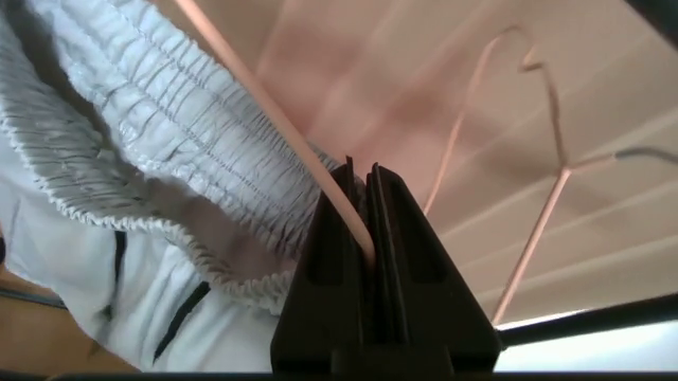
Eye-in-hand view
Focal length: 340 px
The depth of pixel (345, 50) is 482 millimeters.
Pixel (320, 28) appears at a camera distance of 452 millimeters.
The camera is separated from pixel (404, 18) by 434 millimeters.
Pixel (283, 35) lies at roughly 465 millimeters from the camera.
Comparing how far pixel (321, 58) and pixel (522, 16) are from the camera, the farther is pixel (321, 58).
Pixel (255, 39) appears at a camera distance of 473 millimeters.
